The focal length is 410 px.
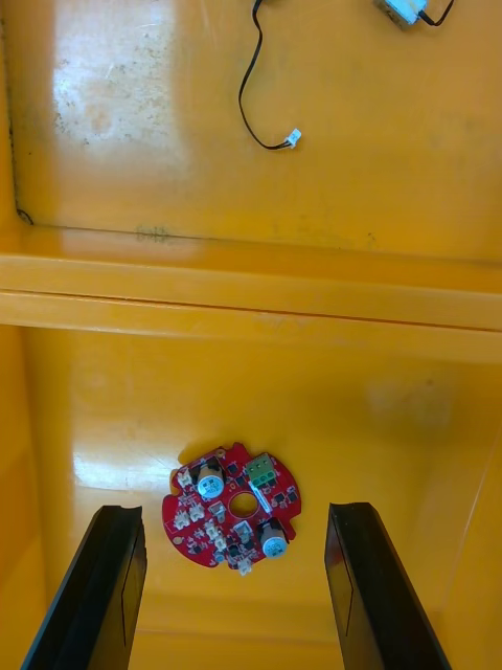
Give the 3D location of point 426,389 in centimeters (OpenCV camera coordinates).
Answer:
(11.4, 4.0, 25.2)

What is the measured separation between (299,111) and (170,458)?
21.9 centimetres

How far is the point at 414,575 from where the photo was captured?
30.0 cm

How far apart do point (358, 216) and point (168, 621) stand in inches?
12.88

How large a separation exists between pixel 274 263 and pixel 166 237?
69 millimetres

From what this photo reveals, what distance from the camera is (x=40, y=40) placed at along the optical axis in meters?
0.197

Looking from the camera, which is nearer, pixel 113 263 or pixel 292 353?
pixel 113 263

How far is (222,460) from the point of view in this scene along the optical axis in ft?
0.857

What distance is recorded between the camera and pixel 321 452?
10.51 inches

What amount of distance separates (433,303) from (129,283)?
12.5cm

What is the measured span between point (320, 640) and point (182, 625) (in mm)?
110

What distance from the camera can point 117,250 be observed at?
19.6 centimetres

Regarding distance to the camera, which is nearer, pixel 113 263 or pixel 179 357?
pixel 113 263

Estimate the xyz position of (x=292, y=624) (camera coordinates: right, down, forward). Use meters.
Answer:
(0.040, 0.233, 0.316)

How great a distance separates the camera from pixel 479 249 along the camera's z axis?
0.225m

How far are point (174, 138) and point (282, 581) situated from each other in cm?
30.8

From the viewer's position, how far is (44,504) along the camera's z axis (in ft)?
0.938

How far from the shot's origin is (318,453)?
0.877 ft

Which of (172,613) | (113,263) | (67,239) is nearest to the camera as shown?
(113,263)

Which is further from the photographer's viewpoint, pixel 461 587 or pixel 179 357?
pixel 461 587

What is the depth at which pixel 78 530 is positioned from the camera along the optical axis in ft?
0.959

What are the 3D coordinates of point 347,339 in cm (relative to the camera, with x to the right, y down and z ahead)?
(4.5, 0.6, 17.4)

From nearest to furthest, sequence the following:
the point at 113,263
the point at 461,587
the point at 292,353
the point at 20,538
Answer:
the point at 113,263, the point at 292,353, the point at 20,538, the point at 461,587
